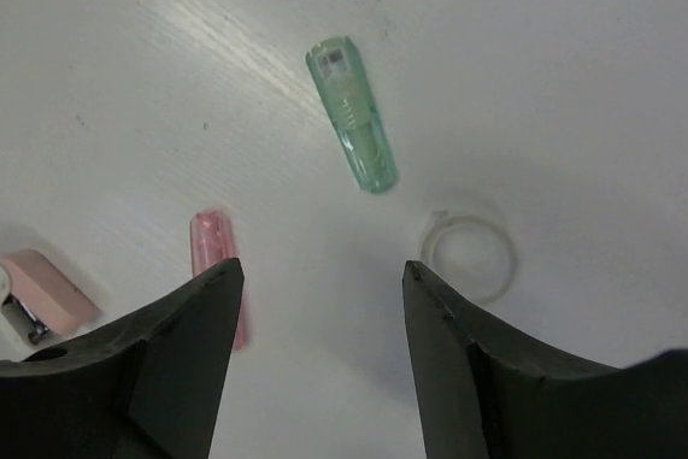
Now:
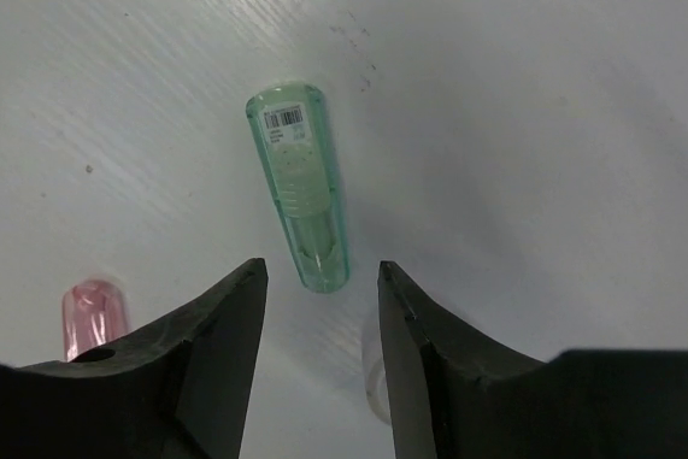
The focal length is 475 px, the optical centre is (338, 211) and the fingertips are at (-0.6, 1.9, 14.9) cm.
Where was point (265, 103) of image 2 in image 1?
[317, 51]
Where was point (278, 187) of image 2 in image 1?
[334, 110]
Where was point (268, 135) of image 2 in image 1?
[322, 73]
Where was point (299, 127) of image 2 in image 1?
[342, 63]
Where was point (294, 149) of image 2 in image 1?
[341, 80]
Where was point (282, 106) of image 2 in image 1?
[329, 50]
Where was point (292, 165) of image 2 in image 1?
[341, 91]
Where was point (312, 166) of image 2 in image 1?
[355, 90]
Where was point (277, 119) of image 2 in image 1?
[327, 60]
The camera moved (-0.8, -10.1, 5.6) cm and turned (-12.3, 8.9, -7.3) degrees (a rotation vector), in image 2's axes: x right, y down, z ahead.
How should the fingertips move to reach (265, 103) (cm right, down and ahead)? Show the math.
In image 1: (317, 51)
Lens distortion: small
Corrected for the turn = (317, 51) rotated by (12.3, -8.9, 7.3) degrees = (266, -84)
Disparity in y = -84 − 103 = -187 px
Pixels from centre = -84 − 211 = -295 px
Depth = (focal length × move down − pixels from centre × move ahead) / disparity = (475 × (-10.1) − (-295) × 5.6) / (-187) = (-4797.5 − (-1652)) / (-187) = -3145.5 / (-187) = 16.8 cm
Right of the camera = (x − centre x) × depth / focal length = (265 − 338) × 16.8 / 475 = -2.6 cm
Down from the camera = (y − centre y) × depth / focal length = (103 − 211) × 16.8 / 475 = -3.8 cm
From the fingertips = (right, down, depth) − fingertips = (-2.6, -3.8, 16.8) − (-0.6, 1.9, 14.9) = (-2.0, -5.7, 1.9) cm
Would closing now pinch that exact spot? no
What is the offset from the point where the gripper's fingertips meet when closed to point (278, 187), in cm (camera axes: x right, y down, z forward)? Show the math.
In image 1: (334, 110)
Lens distortion: small
Corrected for the turn = (334, 110) rotated by (12.3, -8.9, 7.3) degrees = (277, -10)
Disparity in y = -10 − 187 = -197 px
Pixels from centre = -10 − 211 = -221 px
Depth = (focal length × move down − pixels from centre × move ahead) / disparity = (475 × (-10.1) − (-221) × 5.6) / (-197) = (-4797.5 − (-1237.6)) / (-197) = -3559.9 / (-197) = 18.1 cm
Right of the camera = (x − centre x) × depth / focal length = (278 − 338) × 18.1 / 475 = -2.3 cm
Down from the camera = (y − centre y) × depth / focal length = (187 − 211) × 18.1 / 475 = -0.9 cm
From the fingertips = (right, down, depth) − fingertips = (-2.3, -0.9, 18.1) − (-0.6, 1.9, 14.9) = (-1.7, -2.8, 3.2) cm
Would closing now pinch that exact spot? no
